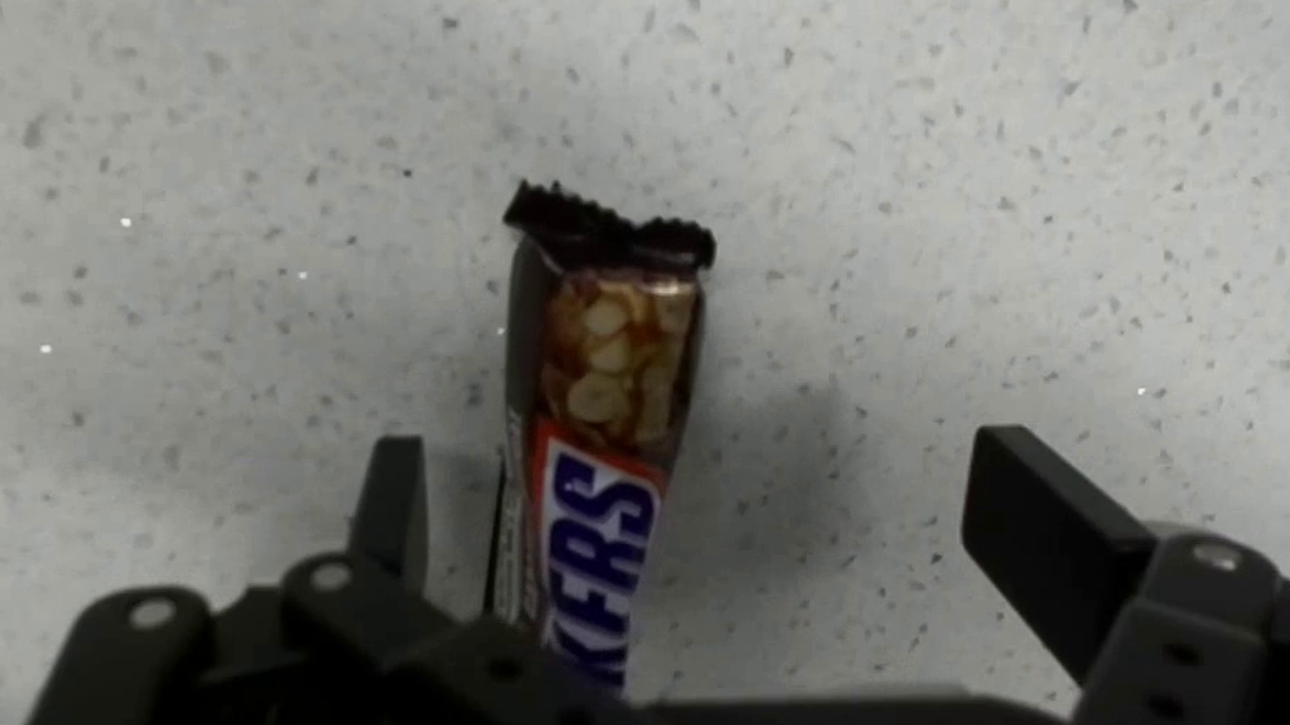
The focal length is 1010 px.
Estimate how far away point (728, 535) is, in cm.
19.6
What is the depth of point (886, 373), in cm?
18.9
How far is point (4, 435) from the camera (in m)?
0.165
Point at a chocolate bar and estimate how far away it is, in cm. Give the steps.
Position in the image: (604, 272)
Opposite edges: (505, 423), (676, 450)
Size in pixels = √((676 − 505)² + (450 − 423)²) = 173 px
Physical size ≈ 2.8 cm
Depth = focal length × physical size ÷ size in pixels = 1010 × 2.8 ÷ 173 = 16.3 cm
